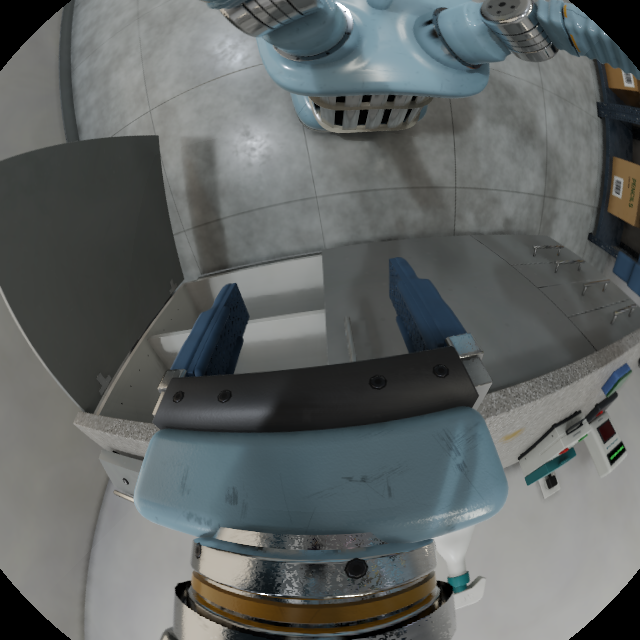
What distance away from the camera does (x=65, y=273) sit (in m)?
0.318

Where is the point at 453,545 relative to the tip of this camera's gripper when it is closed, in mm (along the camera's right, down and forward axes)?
(192, 338, 49)

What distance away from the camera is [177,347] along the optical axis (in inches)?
26.42

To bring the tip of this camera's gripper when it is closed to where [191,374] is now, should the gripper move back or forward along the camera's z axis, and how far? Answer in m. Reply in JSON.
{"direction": "back", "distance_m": 0.063}

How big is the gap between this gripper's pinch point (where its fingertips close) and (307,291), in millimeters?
800

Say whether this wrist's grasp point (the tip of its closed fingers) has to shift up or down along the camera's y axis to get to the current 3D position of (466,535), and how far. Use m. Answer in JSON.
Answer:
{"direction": "down", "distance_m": 0.329}

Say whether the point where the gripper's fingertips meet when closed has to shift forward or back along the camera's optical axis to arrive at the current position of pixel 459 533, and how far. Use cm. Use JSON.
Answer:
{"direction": "forward", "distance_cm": 6.0}

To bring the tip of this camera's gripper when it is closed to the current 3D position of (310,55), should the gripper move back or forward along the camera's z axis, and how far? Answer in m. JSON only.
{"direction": "forward", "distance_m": 0.096}

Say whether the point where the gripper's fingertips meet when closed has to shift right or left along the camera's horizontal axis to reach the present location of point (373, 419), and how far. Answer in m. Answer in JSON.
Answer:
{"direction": "right", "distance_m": 0.016}

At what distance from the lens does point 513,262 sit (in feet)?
1.971

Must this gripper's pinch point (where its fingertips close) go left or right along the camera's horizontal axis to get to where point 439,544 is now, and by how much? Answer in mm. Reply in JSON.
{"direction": "right", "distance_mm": 175}

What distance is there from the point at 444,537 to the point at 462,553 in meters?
0.043

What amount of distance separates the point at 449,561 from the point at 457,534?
4.6 cm

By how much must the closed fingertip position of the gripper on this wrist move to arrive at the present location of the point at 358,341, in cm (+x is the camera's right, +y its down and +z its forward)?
(7.7, 6.1, 30.5)

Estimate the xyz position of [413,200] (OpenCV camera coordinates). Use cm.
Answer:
(38.5, -49.2, 87.2)

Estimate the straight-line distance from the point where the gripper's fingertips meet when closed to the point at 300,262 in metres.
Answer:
0.745

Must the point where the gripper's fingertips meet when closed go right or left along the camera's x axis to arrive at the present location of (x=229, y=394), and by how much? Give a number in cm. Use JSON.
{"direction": "left", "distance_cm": 2.2}

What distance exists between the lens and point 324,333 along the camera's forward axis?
64.1 centimetres

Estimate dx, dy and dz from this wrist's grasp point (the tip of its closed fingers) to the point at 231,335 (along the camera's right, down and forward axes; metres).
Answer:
(-0.046, 0.029, -0.021)

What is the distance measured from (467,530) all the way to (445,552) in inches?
1.78
